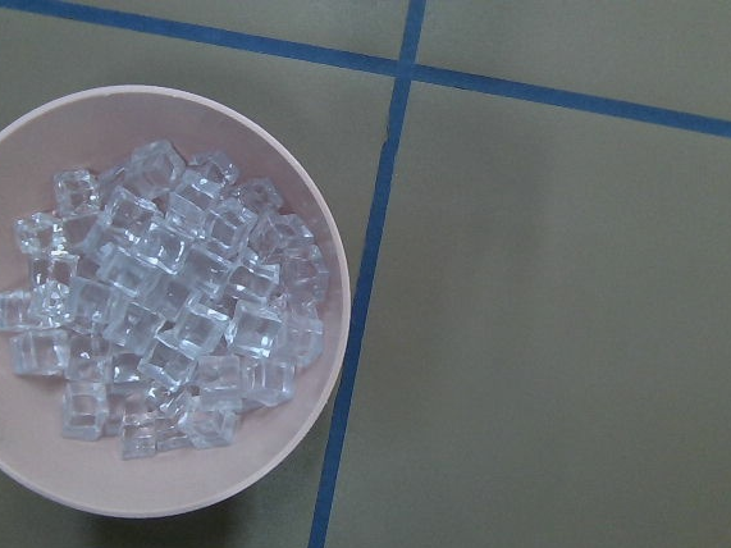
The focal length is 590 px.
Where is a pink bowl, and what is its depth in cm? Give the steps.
Location: (5, 412)
Endpoints: (136, 86), (136, 516)
Size in pixels = 516 - 86 = 430 px
True size ≈ 20.0 cm
Depth = focal length · true size / size in pixels = 590 · 20.0 / 430 = 27.4 cm
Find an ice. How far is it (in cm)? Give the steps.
Location: (86, 412)
Endpoints: (84, 439), (86, 382)
Size in pixels = √((86 - 84)² + (439 - 382)²) = 57 px
True size ≈ 3.1 cm
Depth = focal length · true size / size in pixels = 590 · 3.1 / 57 = 32.1 cm
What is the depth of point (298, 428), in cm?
27.8
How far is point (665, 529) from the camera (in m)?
0.37
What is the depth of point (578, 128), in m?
0.36
